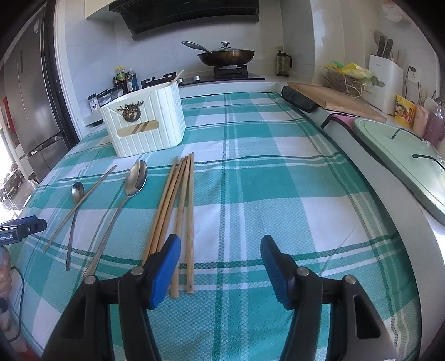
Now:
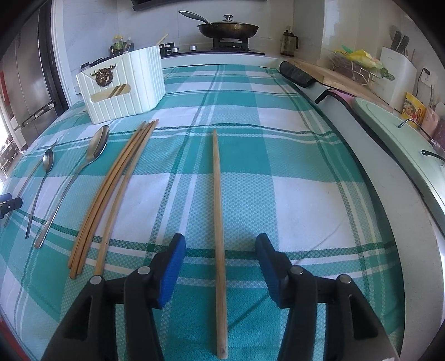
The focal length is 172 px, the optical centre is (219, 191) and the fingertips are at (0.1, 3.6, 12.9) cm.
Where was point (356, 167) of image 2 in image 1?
[361, 179]
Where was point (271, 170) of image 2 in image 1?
[298, 193]
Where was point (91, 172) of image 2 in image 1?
[137, 205]
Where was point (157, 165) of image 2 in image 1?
[205, 197]
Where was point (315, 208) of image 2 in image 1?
[335, 218]
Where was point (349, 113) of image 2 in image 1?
[350, 136]
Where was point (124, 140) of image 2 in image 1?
[164, 174]
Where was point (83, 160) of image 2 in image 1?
[121, 194]
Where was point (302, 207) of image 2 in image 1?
[326, 218]
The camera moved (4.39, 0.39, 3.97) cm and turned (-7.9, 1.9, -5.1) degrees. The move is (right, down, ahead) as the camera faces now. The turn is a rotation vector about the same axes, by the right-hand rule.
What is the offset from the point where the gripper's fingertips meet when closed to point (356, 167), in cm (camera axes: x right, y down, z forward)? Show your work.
Match in image 1: (361, 179)
Lens distortion: too large to triangulate
Depth ~ 16.3 cm
Right of the camera ~ 17.3 cm
Down from the camera ~ -3.1 cm
Offset = (right, down, depth) - fingertips = (17.3, -3.1, 16.3) - (0.1, 3.6, 12.9) = (17.2, -6.7, 3.4) cm
Between the fingers? no
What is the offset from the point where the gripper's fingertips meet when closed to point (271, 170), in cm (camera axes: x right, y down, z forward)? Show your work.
Match in image 1: (298, 193)
Lens distortion: too large to triangulate
Depth ~ 16.8 cm
Right of the camera ~ 5.3 cm
Down from the camera ~ -2.2 cm
Offset = (right, down, depth) - fingertips = (5.3, -2.2, 16.8) - (0.1, 3.6, 12.9) = (5.2, -5.8, 3.9) cm
Between the fingers? no
